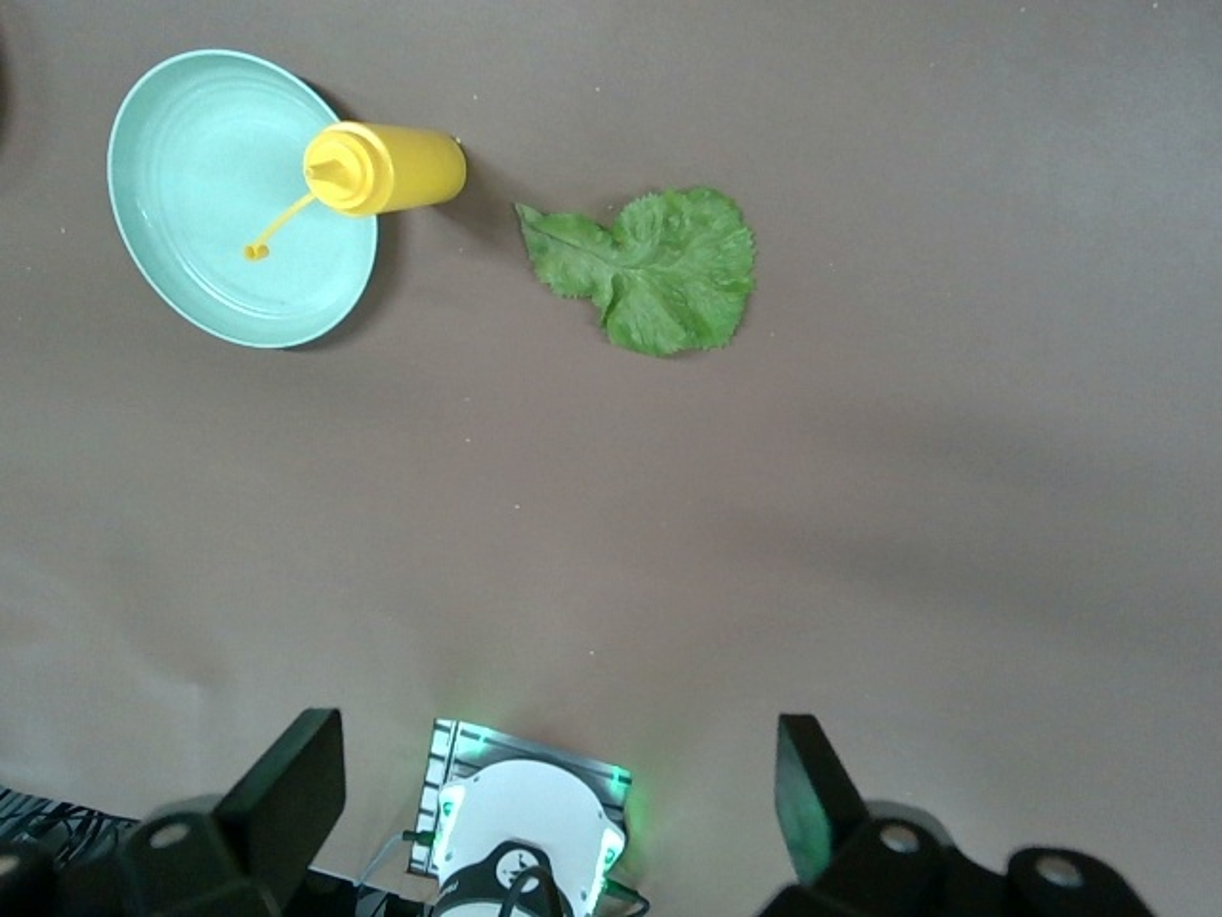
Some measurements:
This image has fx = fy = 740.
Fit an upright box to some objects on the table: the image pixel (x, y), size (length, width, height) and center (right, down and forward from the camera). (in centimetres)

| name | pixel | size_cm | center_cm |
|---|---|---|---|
| green leaf | [673, 272] | [15.4, 10.5, 2.8] | [2.0, -12.4, 50.8] |

